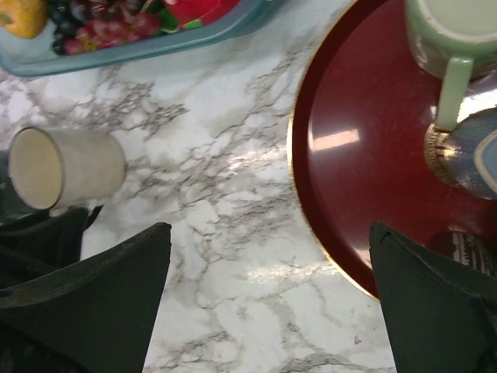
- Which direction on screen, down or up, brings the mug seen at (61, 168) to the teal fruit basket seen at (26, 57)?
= up
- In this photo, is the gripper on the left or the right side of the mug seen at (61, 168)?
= right
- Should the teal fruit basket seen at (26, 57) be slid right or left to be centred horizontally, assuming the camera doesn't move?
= right
